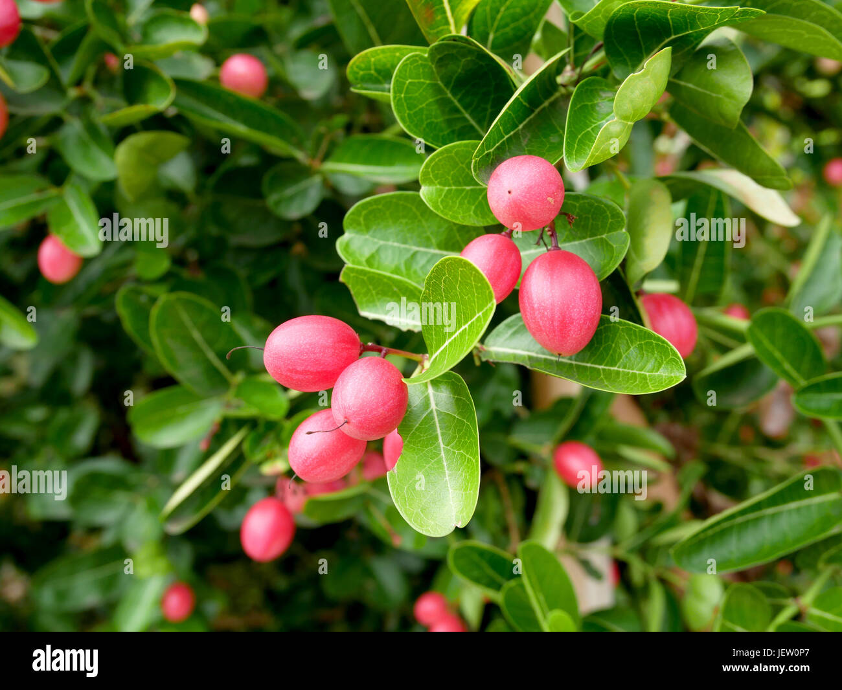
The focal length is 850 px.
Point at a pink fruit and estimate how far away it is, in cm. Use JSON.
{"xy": [560, 301], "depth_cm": 16.6}
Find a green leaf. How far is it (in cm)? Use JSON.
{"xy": [598, 359], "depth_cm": 17.9}
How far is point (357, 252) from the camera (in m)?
0.208
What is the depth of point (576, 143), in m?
0.174
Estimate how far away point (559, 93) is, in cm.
19.0
